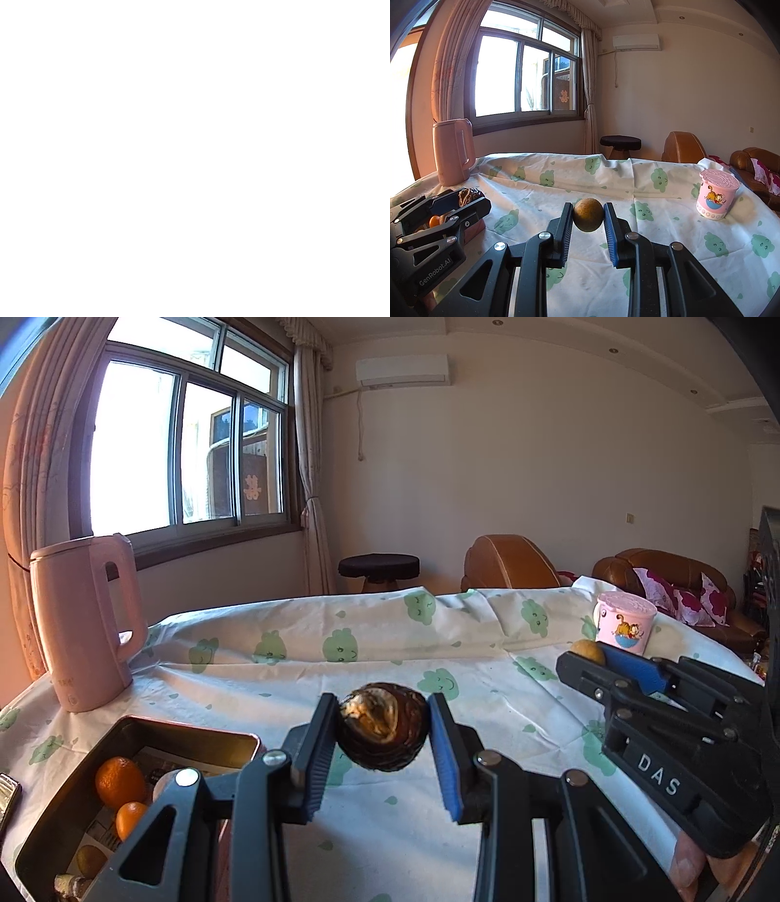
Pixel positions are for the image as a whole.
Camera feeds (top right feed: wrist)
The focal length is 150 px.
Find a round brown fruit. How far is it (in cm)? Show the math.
Pixel: (588, 217)
Edges: (588, 197), (588, 232)
Span in pixels = 232 - 197 = 35 px
Actual span ~ 2.7 cm
Depth = focal length * actual span / span in pixels = 150 * 2.7 / 35 = 11.6 cm
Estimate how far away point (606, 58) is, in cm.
209.8
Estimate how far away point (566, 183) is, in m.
0.369
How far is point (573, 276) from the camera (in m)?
0.150
